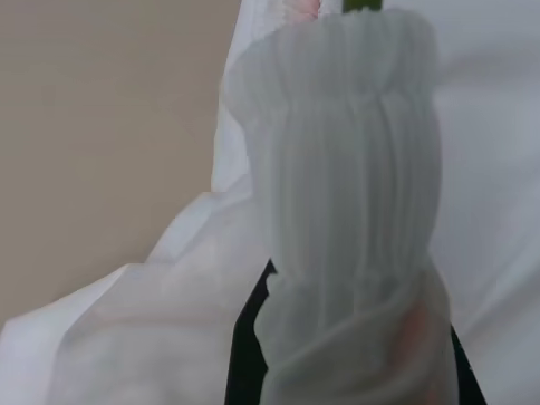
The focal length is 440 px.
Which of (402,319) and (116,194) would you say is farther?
(116,194)

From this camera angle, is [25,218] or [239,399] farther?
[25,218]

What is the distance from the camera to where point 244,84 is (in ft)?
0.289

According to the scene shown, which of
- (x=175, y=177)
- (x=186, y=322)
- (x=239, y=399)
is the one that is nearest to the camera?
(x=239, y=399)

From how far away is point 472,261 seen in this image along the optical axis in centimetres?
16.6

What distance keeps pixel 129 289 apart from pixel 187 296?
0.022 meters

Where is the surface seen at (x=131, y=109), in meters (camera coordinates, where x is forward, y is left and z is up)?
(0.214, 0.067, 0.045)

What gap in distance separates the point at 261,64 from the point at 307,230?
0.034 metres

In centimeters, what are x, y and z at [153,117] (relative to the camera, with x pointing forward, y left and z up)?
(20.8, 5.5, 4.0)

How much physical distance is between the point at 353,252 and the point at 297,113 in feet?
0.088

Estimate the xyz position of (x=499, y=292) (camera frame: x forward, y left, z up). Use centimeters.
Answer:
(16.0, -8.5, -3.4)

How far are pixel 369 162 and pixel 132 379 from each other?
0.121m

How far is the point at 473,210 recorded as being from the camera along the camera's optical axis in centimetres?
16.9

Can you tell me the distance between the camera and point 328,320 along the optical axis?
7.5cm

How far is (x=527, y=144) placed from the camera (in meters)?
0.170

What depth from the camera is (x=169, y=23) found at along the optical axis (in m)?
0.220

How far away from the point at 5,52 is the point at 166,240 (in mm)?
178

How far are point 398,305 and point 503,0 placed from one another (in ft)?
0.523

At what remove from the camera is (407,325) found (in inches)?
2.92

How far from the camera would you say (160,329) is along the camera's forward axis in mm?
156

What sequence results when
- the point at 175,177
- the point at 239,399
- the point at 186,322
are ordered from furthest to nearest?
1. the point at 175,177
2. the point at 186,322
3. the point at 239,399

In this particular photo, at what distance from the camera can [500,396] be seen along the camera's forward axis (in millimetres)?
150

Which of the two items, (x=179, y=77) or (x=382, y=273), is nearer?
(x=382, y=273)
